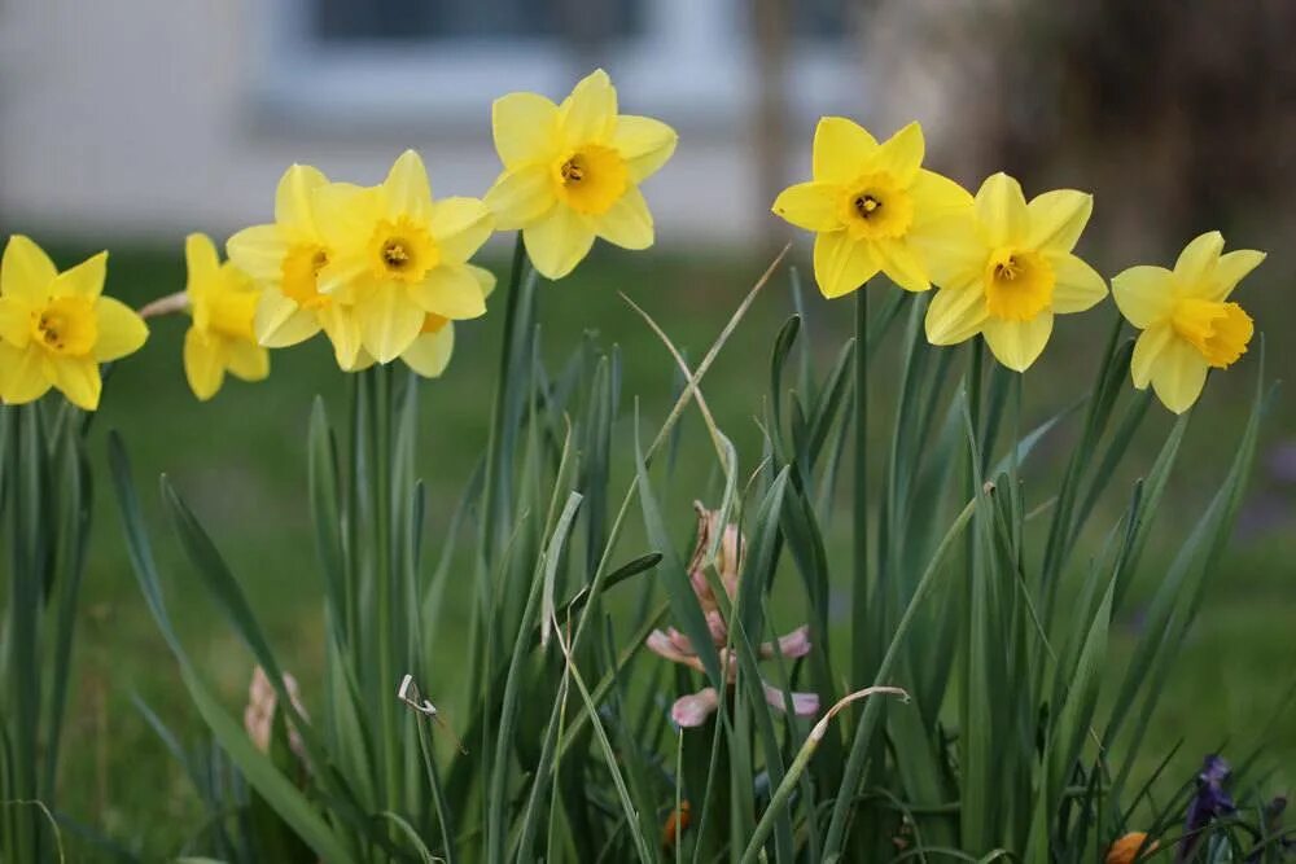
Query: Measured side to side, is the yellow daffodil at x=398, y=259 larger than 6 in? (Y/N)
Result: N
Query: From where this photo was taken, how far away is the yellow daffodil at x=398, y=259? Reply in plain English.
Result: Depth: 42.0 in.
